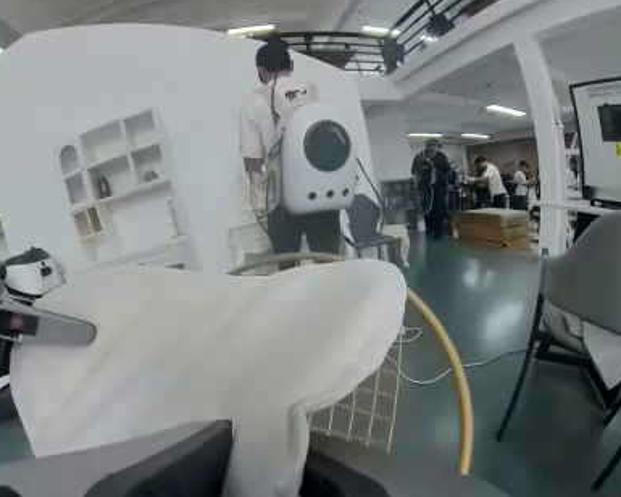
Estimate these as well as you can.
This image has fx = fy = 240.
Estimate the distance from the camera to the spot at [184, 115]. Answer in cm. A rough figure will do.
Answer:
191 cm.
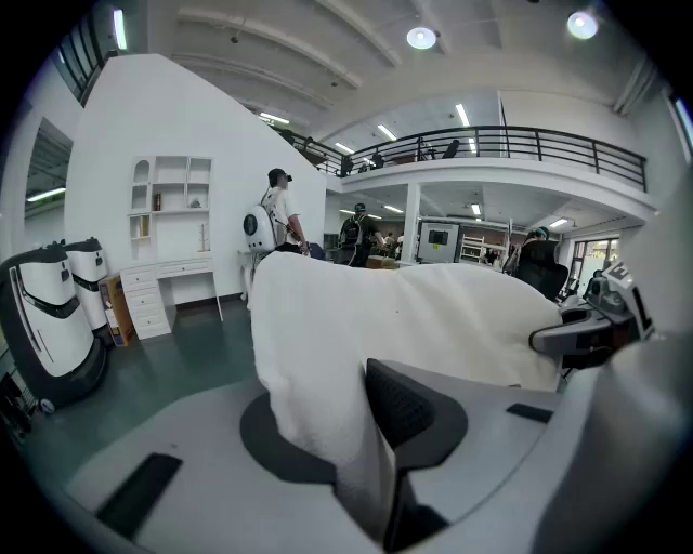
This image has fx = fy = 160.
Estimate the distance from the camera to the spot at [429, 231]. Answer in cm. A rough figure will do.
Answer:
157 cm.
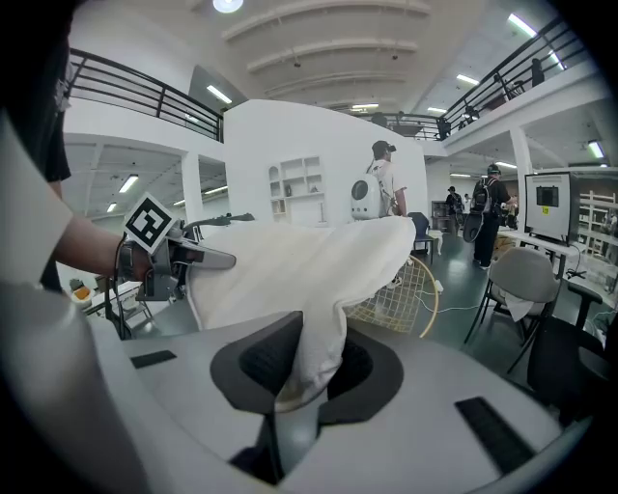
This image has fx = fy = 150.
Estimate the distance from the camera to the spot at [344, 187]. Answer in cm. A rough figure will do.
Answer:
237 cm.
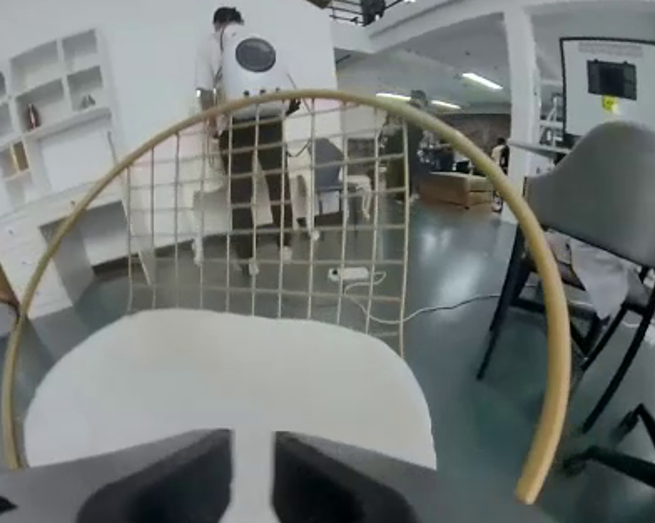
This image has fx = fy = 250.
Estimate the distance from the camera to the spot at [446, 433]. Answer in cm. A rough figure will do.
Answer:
61 cm.
